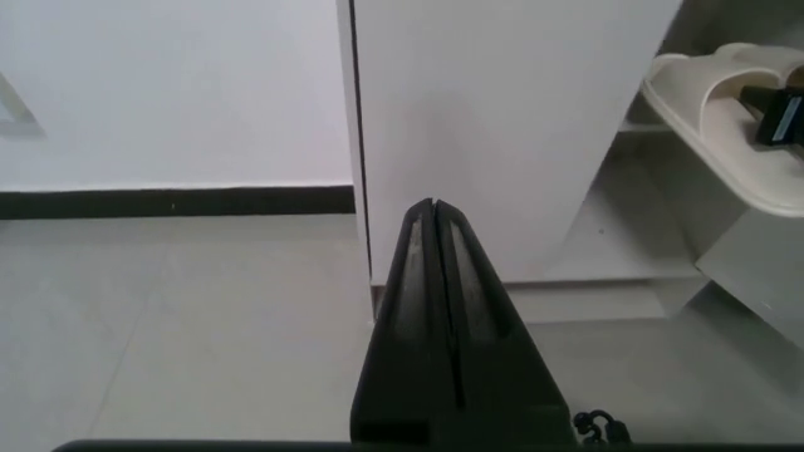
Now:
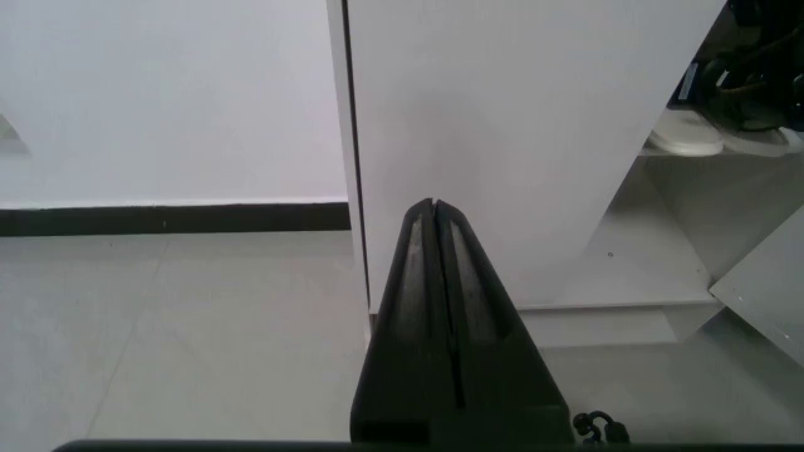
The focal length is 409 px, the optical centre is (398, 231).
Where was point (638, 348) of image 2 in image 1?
[628, 323]
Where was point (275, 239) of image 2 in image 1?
[280, 221]
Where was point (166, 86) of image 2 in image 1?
[177, 70]
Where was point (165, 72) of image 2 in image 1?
[177, 57]
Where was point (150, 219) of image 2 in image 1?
[159, 202]
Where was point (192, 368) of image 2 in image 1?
[201, 341]
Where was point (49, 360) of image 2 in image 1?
[65, 334]
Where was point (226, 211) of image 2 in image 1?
[233, 194]
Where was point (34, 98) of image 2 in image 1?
[52, 82]
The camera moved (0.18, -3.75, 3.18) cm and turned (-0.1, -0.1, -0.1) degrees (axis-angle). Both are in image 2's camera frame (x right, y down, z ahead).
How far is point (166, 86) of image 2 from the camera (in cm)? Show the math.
Same point in image 1: (177, 70)
Lens distortion: small
Without the rotation = (177, 70) rotated by (0.1, 0.1, 0.1) degrees = (178, 69)
Shift in y = 69 - 86 = -17 px
Pixels from centre = 69 - 231 = -162 px
Depth = (focal length * move down - pixels from centre * move ahead) / shift = (409 * (-3.75) - (-162) * 3.18) / (-17) = (-1533.75 - (-515.16)) / (-17) = -1018.59 / (-17) = 59.9 cm
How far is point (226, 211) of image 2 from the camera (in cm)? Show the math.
Same point in image 1: (233, 194)
Lens distortion: small
Without the rotation = (233, 194) rotated by (0.1, 0.1, 0.1) degrees = (234, 193)
Shift in y = 193 - 211 = -18 px
Pixels from centre = 193 - 231 = -38 px
Depth = (focal length * move down - pixels from centre * move ahead) / shift = (409 * (-3.75) - (-38) * 3.18) / (-18) = (-1533.75 - (-120.84)) / (-18) = -1412.91 / (-18) = 78.5 cm
